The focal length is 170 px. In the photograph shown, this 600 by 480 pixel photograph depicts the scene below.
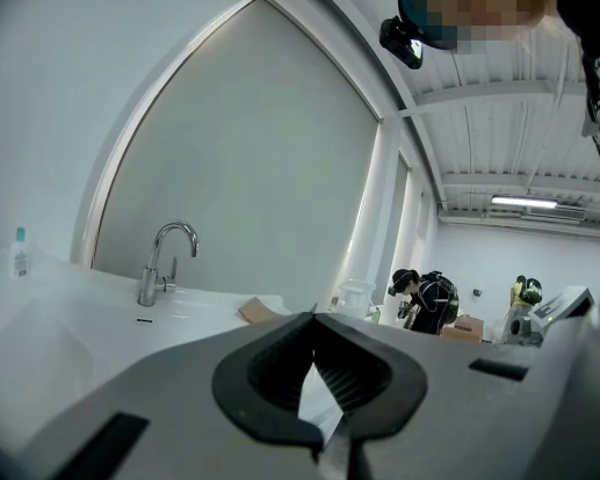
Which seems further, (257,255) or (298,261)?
(298,261)

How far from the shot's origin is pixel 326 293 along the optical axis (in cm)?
136.1

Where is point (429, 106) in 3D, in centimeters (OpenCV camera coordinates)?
(123.6, -129.2, 114.3)

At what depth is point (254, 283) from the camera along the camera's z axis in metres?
0.918

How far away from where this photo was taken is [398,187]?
75.57 inches

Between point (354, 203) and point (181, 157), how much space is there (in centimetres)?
125.0

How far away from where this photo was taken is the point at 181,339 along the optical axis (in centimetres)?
38.0

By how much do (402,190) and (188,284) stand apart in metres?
2.406

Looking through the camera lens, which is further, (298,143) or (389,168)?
(389,168)

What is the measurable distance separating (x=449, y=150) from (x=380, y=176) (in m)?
1.553

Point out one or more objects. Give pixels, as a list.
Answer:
- faucet (147, 285)

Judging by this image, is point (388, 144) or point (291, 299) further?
point (388, 144)

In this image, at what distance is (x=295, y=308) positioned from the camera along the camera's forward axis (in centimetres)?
115.3

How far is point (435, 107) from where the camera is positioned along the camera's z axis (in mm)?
1123

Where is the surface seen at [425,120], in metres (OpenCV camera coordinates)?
(1.456, -1.411, 1.484)

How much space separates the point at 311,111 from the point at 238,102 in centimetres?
49.8

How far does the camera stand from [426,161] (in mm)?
2068

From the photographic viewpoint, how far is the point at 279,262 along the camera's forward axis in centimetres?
100.5
